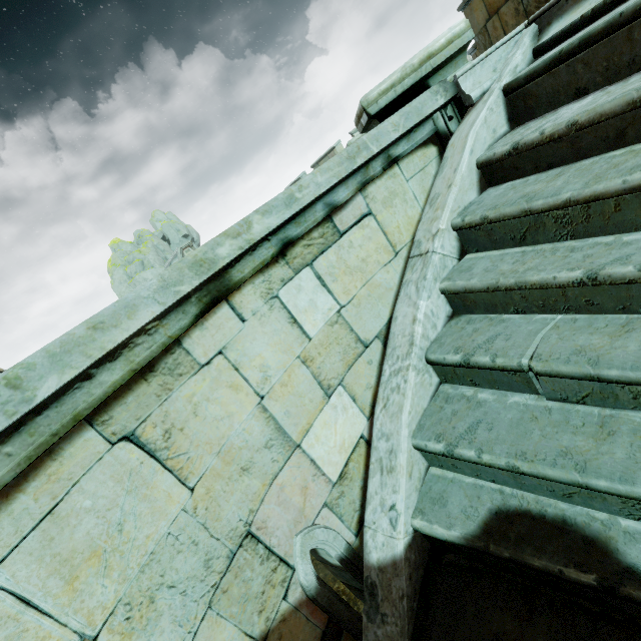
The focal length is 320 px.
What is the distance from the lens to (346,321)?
2.43 m

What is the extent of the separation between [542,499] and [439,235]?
1.69 m

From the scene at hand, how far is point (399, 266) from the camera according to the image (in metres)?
2.71

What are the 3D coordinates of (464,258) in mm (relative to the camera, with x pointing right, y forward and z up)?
(1074, 2395, 460)

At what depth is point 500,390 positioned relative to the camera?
1941 millimetres

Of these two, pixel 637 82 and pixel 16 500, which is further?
pixel 637 82

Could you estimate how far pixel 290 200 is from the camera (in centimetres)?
209

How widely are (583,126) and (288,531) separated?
9.05 ft

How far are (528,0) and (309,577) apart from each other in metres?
8.85

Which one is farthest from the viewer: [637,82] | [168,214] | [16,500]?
[168,214]

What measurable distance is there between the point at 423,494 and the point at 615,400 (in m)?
1.15

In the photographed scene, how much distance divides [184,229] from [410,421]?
65.6m

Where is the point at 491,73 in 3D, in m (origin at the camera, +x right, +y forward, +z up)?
(1.30, 2.44, 1.88)

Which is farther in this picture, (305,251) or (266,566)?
(305,251)

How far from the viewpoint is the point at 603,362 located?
1.42 meters

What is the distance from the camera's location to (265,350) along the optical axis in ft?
6.54

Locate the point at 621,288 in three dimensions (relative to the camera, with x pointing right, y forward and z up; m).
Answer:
(1.37, 1.46, 0.14)

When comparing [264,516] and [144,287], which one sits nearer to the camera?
[144,287]

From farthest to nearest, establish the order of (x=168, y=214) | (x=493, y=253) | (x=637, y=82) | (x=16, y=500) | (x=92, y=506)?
(x=168, y=214) > (x=493, y=253) > (x=637, y=82) > (x=92, y=506) > (x=16, y=500)

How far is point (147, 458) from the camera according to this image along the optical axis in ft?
4.76

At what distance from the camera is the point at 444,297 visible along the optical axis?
2336mm

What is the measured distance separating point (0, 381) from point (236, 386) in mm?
978

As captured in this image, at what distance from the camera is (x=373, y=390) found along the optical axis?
2539mm
